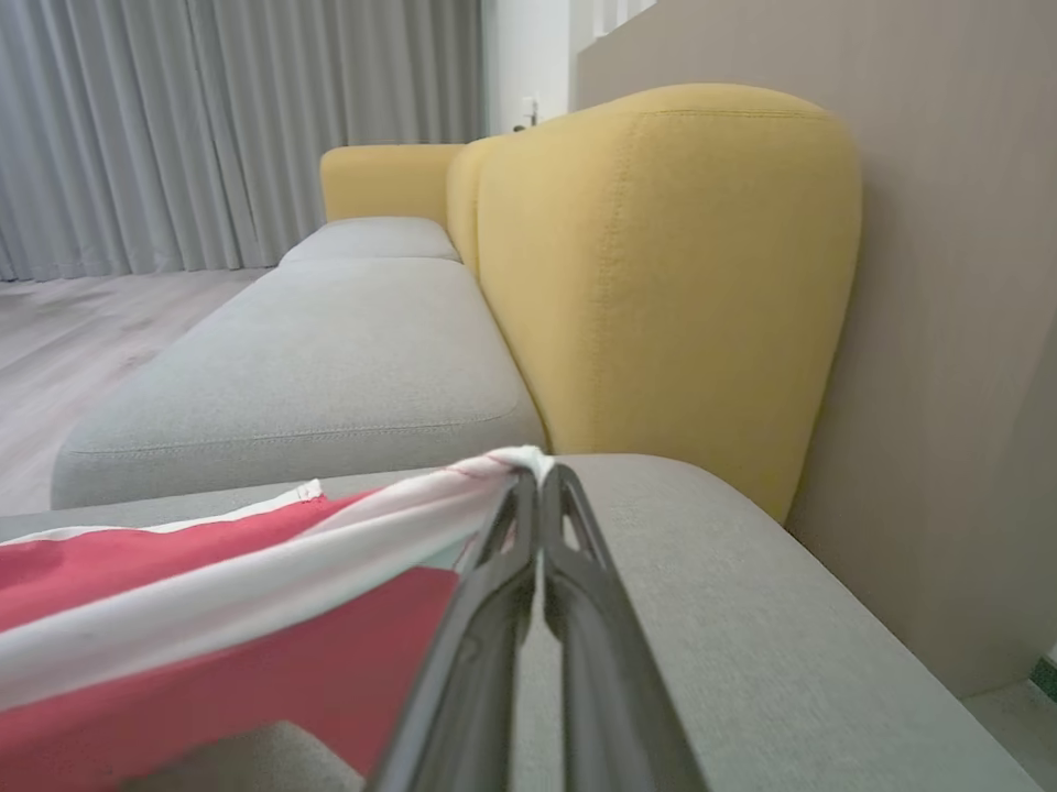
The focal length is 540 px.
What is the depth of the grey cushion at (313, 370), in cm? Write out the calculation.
Physical size ≈ 52.0 cm
Edge pixels: (110, 394), (505, 348)
Size in the image = √((505 - 110)² + (394 - 348)²) = 398 px
Depth = focal length · physical size / size in the image = 540 · 52.0 / 398 = 70.6 cm
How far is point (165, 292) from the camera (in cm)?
280.9
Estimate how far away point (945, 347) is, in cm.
51.1
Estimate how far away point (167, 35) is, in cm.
280.5
